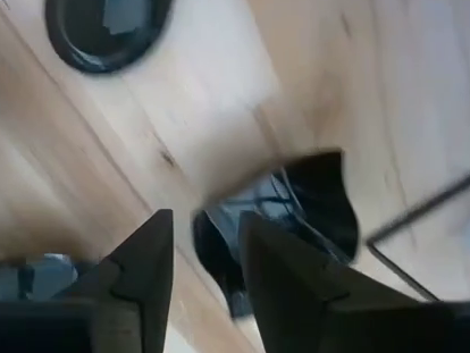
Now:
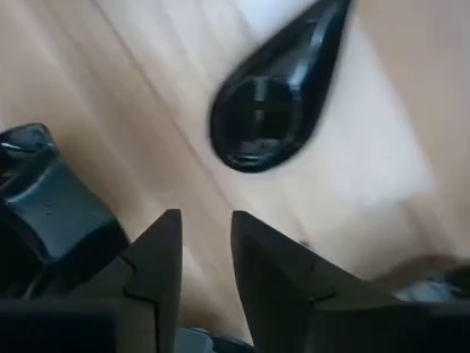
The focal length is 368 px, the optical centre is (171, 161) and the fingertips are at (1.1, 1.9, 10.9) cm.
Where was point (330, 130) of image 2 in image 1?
[181, 26]
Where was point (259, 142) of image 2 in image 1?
[108, 38]
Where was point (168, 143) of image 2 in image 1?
[0, 44]
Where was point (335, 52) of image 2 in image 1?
out of view
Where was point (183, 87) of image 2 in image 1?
out of view
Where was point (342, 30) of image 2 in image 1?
out of view
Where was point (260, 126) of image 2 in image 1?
[108, 18]
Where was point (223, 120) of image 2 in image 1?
[63, 11]
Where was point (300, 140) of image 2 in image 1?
[152, 33]
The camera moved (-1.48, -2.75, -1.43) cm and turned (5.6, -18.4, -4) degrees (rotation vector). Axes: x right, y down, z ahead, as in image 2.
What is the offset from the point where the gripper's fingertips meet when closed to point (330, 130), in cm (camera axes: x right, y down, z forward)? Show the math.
Match in image 1: (181, 26)
Lens distortion: small
Without the rotation = (181, 26) rotated by (-5.6, 18.4, 4) degrees = (311, 64)
Parallax in y = 64 - 130 = -66 px
Pixels from centre = 64 - 161 = -97 px
Depth = (focal length * move down - pixels from centre * move ahead) / parallax = (368 * (-2.75) - (-97) * (-1.43)) / (-66) = (-1012 - 138.71) / (-66) = -1150.71 / (-66) = 17.4 cm
Right of the camera = (x - centre x) * depth / focal length = (330 - 171) * 17.4 / 368 = 7.5 cm
Down from the camera = (y - centre y) * depth / focal length = (130 - 161) * 17.4 / 368 = -1.5 cm
Offset = (right, down, depth) - fingertips = (7.5, -1.5, 17.4) - (1.1, 1.9, 10.9) = (6.4, -3.4, 6.5) cm
Would closing now pinch that exact spot? no
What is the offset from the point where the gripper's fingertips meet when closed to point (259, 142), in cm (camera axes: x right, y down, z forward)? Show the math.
Match in image 1: (108, 38)
Lens distortion: small
Without the rotation = (108, 38) rotated by (-5.6, 18.4, 4) degrees = (235, 77)
Parallax in y = 77 - 142 = -65 px
Pixels from centre = 77 - 161 = -84 px
Depth = (focal length * move down - pixels from centre * move ahead) / parallax = (368 * (-2.75) - (-84) * (-1.43)) / (-65) = (-1012 - 120.12) / (-65) = -1132.12 / (-65) = 17.4 cm
Right of the camera = (x - centre x) * depth / focal length = (259 - 171) * 17.4 / 368 = 4.2 cm
Down from the camera = (y - centre y) * depth / focal length = (142 - 161) * 17.4 / 368 = -0.9 cm
Offset = (right, down, depth) - fingertips = (4.2, -0.9, 17.4) - (1.1, 1.9, 10.9) = (3.1, -2.8, 6.5) cm
Would closing now pinch that exact spot? no
